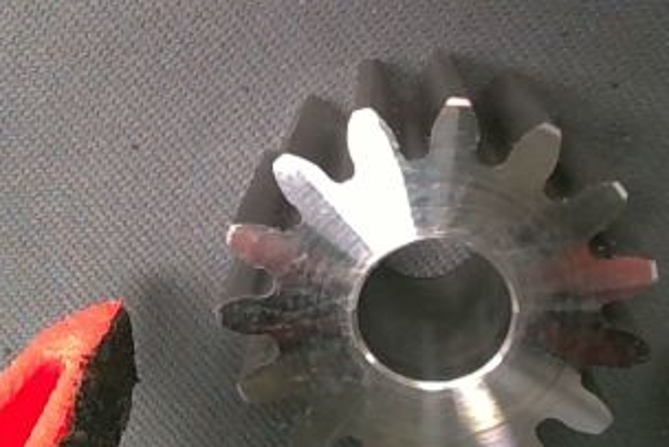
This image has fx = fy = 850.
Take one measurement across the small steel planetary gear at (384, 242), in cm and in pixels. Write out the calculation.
Actual size ≈ 3.8 cm
Edge pixels: (290, 144), (553, 419)
Size in the image = √((553 − 290)² + (419 − 144)²) = 381 px
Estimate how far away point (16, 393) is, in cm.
7.9
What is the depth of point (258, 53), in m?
0.10
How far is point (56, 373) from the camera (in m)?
0.08
